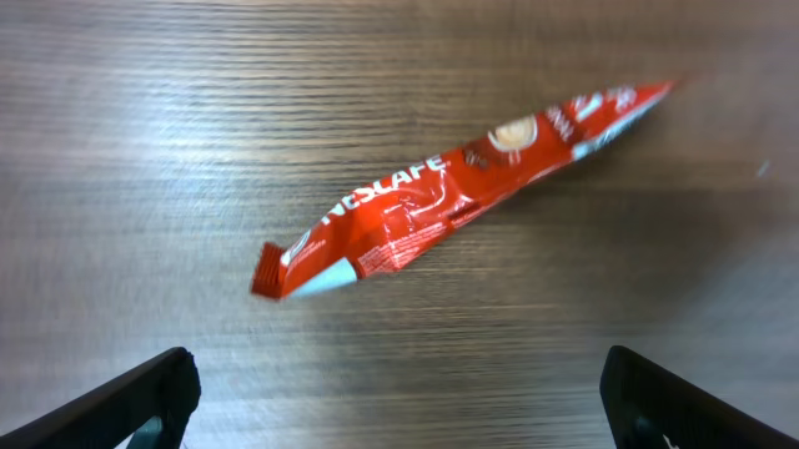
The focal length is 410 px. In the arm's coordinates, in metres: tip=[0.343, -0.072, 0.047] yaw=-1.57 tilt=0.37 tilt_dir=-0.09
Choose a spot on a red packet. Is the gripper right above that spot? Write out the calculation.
Red packet: at (401, 212)
Going straight down, the gripper lands at: (392, 302)
Offset right in the picture ≈ 0.003 m
Offset up in the picture ≈ 0.034 m
Picture right, in the arm's axes = (cos(yaw), sin(yaw)) = (cos(-1.57), sin(-1.57)) = (0.001, -1.000)
Picture up, in the arm's axes = (-sin(yaw), cos(yaw)) = (1.000, 0.001)
Move = offset right * picture right + offset up * picture up = 0.003 * (0.001, -1.000) + 0.034 * (1.000, 0.001) = (0.034, -0.003) m
Target = tip + move = (0.343, -0.072) + (0.034, -0.003) = (0.377, -0.075) m
Distance to move = sqrt(0.034^2 + (-0.003)^2) = 0.034 m
Lined up (within 0.02 m)? 0.034 >= 0.02, so no
